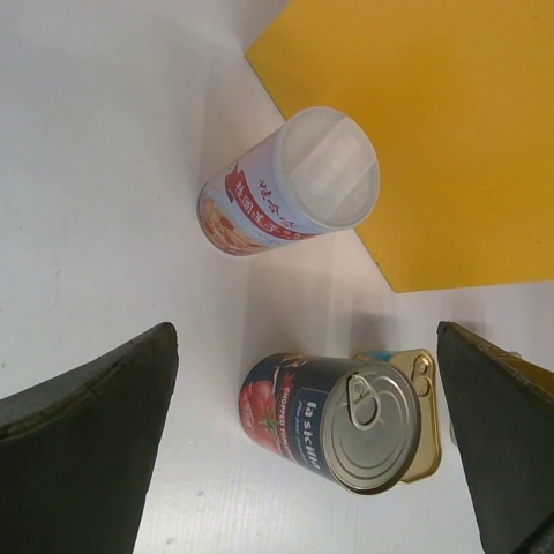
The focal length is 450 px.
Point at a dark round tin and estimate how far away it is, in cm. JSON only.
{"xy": [341, 416], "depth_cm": 24.6}
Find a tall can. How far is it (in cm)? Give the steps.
Location: (305, 184)
Endpoints: (256, 145), (322, 233)
Apparent size = sqrt((322 - 256)**2 + (233 - 145)**2) = 110 px
Real size ~ 6.0 cm
Depth = focal length * real size / apparent size = 450 * 6.0 / 110 = 24.5 cm
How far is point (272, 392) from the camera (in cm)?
28.9
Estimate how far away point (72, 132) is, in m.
0.278
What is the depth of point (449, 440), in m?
0.443
